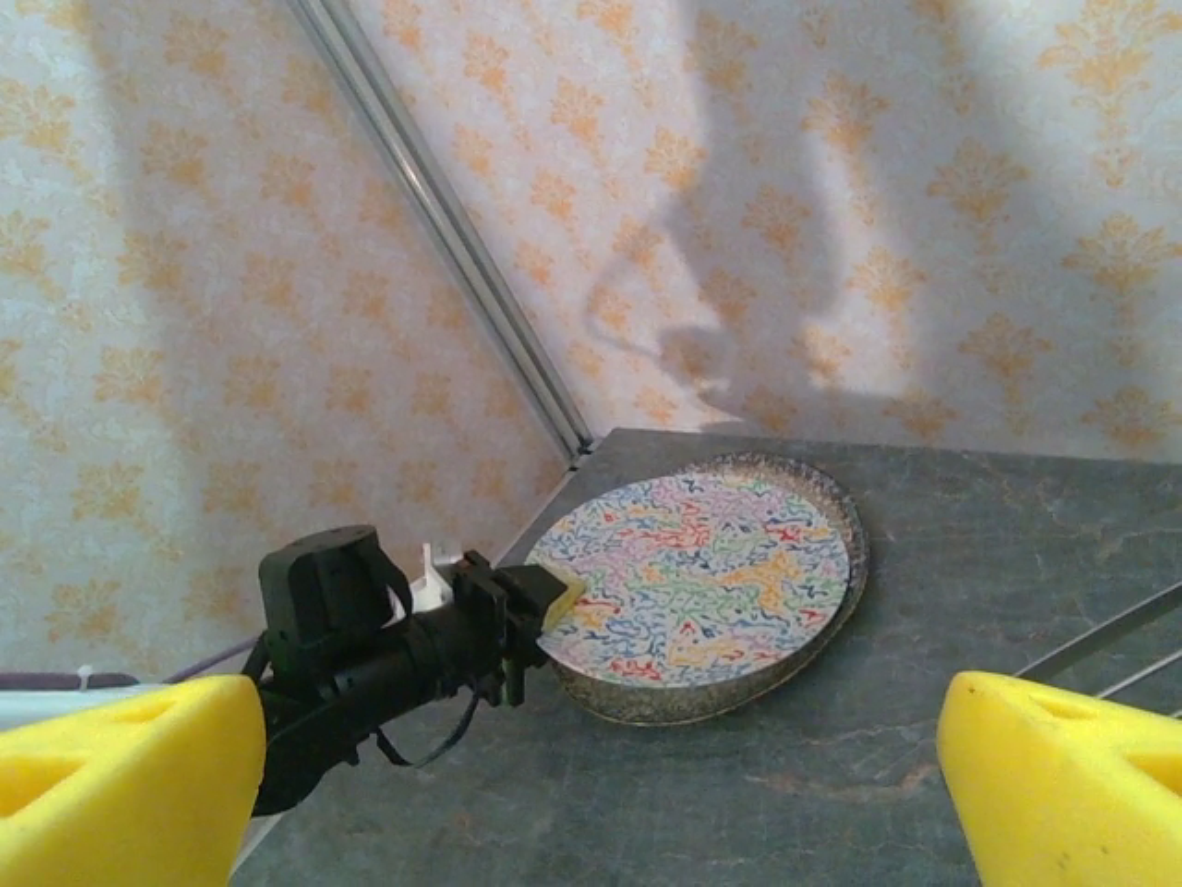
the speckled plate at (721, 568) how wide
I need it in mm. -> Looks like 252mm.
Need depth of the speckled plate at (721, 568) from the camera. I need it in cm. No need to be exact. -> About 56cm.
